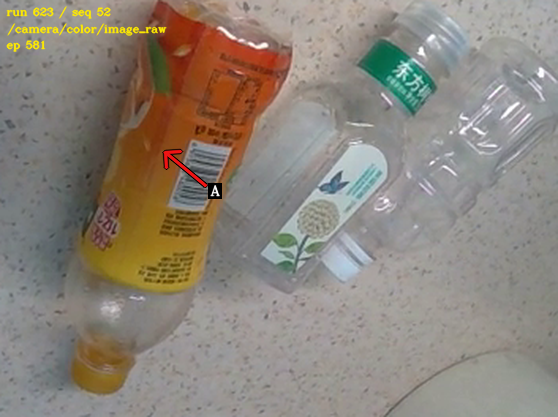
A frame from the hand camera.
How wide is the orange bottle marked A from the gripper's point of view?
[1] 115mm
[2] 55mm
[2]
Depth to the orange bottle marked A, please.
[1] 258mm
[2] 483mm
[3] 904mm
[1]
